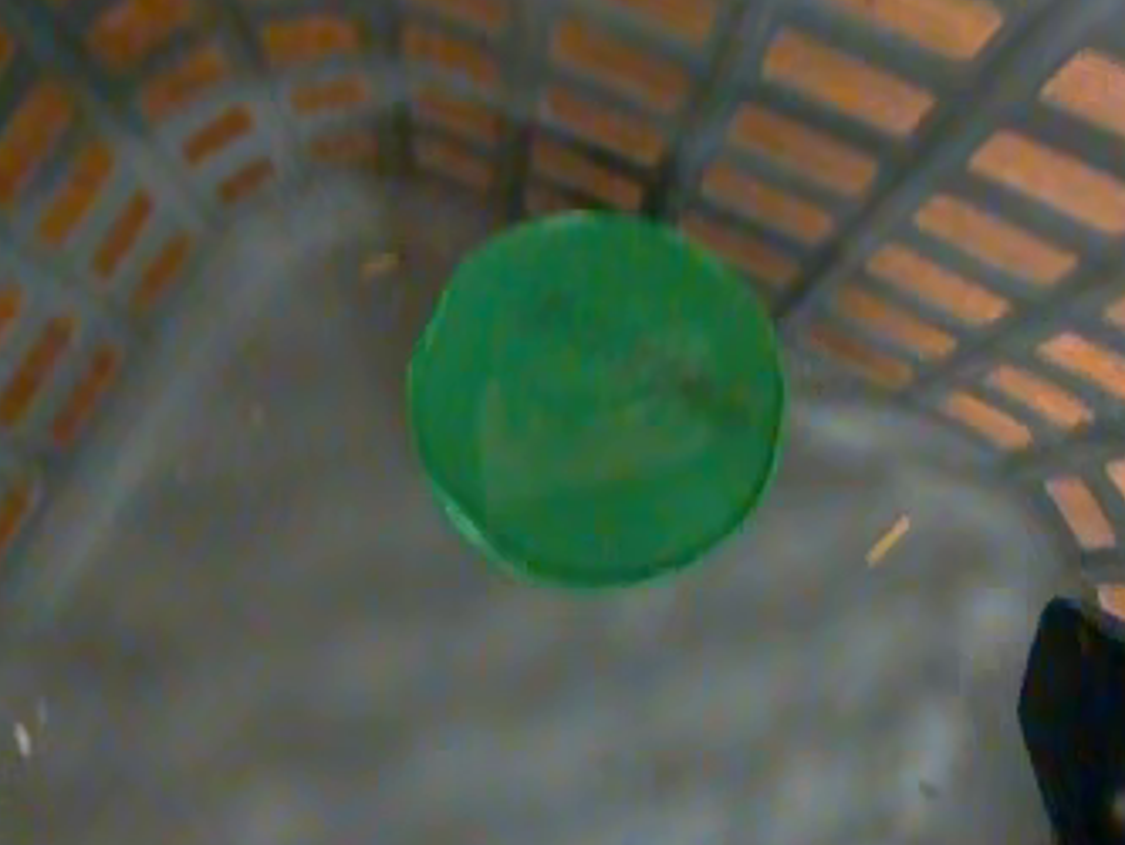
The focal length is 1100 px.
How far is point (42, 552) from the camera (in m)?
0.26
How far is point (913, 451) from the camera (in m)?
0.26
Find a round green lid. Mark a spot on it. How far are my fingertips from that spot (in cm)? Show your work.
Where the fingertips would meet: pixel (480, 668), depth ≈ 9.5 cm
Round green lid: pixel (572, 282), depth ≈ 21.4 cm
Forward = object depth − fingertip depth = 21.4 − 9.5 = 11.9 cm
Right of the fingertips ≈ 1.7 cm
Down from the fingertips ≈ -3.3 cm
Distance = √(forward² + right² + down²) = √(11.9² + 1.7² + (-3.3)²) = 12.5 cm
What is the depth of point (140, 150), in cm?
22.0
